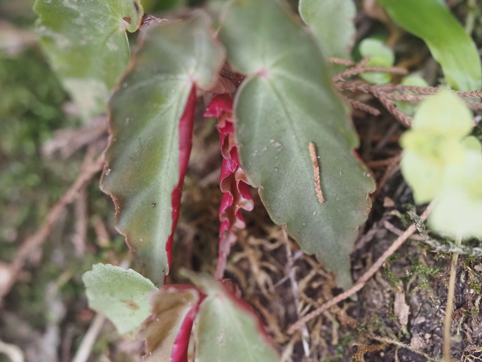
Actual length of the dried twig near x=362, y=278, please. I need it in centimetres.
around 4.7 cm
what length is the dried pine-like needle near x=316, y=172
I need it in centimetres.
around 1.3 cm
Next, the distance between the pale yellow-green leaf near x=118, y=295 and the dried twig near x=362, y=278. I need it in centimetres.
around 6.0 cm
